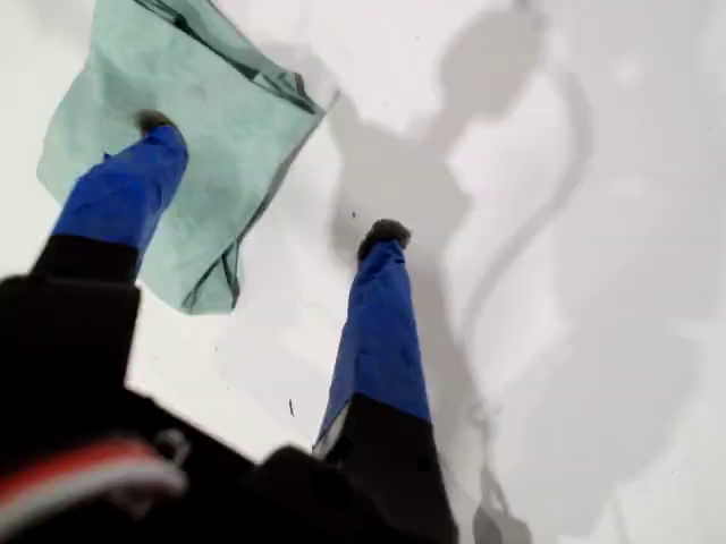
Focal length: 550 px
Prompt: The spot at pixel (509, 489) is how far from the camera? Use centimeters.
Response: 29.5 centimeters.

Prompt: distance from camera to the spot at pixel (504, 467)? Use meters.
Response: 0.294 meters.

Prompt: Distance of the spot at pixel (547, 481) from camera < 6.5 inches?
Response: No.

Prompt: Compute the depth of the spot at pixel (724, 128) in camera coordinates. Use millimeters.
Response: 199 millimeters.

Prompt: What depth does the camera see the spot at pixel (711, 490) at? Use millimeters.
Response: 259 millimeters.

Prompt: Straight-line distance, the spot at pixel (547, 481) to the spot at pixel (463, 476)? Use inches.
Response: 1.7 inches.

